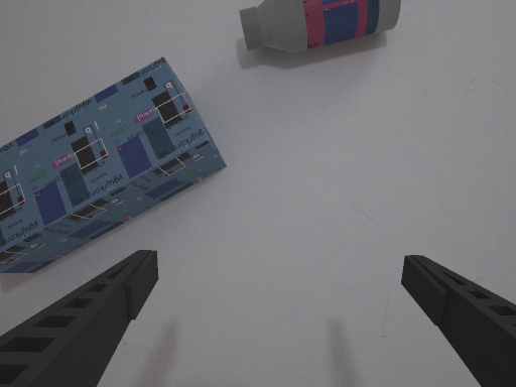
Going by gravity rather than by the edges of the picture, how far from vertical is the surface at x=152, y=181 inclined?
roughly 0 deg
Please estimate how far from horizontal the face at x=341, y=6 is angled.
roughly 40 deg
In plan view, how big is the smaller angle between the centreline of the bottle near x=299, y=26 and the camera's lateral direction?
roughly 10 deg
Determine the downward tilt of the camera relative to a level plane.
roughly 74 deg
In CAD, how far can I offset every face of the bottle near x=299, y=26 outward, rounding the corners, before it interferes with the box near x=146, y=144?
roughly 2.3 inches
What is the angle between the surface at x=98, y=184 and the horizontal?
roughly 0 deg
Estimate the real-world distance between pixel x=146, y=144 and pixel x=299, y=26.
roughly 5.4 inches
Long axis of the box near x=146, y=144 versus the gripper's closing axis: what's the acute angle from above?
roughly 29 deg
